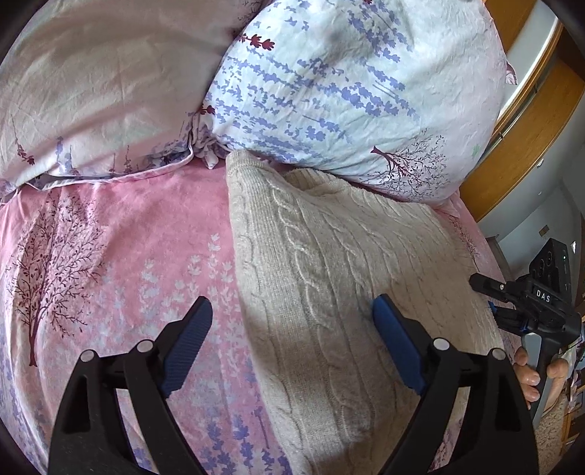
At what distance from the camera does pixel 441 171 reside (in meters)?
0.227

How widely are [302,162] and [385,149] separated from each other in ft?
0.266

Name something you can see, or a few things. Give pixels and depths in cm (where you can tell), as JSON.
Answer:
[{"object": "pink floral bedsheet", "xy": [120, 249], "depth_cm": 12.1}, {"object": "cream cable-knit sweater", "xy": [332, 279]}]

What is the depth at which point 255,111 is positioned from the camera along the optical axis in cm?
15.0

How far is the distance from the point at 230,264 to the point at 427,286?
147 mm

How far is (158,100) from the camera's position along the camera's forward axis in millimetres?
116

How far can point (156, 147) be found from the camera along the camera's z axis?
0.145 metres

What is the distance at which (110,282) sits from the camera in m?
0.106

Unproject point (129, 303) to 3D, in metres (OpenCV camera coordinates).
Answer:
(-0.096, 0.039, 0.106)

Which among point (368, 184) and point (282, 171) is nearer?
point (282, 171)

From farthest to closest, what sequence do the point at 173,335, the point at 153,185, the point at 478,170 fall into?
the point at 478,170
the point at 153,185
the point at 173,335

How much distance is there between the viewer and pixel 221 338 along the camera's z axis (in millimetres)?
119

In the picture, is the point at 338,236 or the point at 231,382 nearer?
the point at 231,382

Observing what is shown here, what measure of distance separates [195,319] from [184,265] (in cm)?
5.6

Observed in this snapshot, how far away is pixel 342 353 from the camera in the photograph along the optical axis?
9.6cm

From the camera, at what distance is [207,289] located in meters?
0.133

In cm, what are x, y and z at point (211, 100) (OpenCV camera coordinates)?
(-6.1, -10.4, 14.4)

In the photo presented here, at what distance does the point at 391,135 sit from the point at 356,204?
0.075 m
